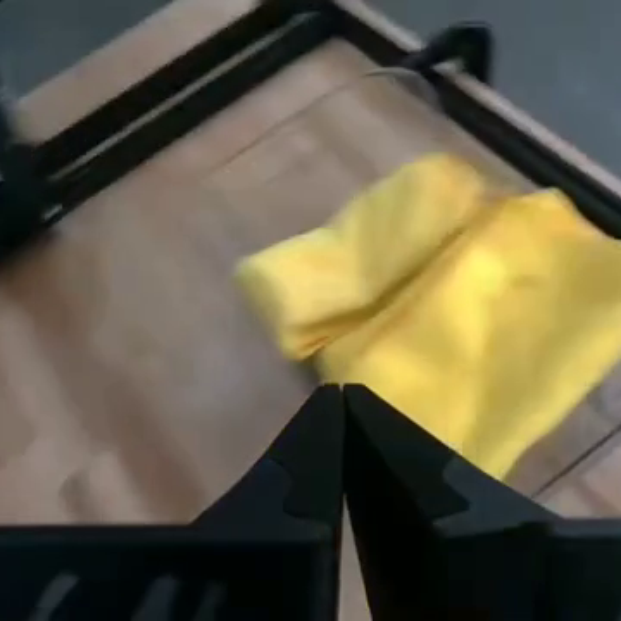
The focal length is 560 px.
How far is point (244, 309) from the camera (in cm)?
41.4
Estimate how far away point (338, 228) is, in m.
0.349
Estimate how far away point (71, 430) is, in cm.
39.9
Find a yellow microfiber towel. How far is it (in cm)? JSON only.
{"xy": [461, 301], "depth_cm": 28.3}
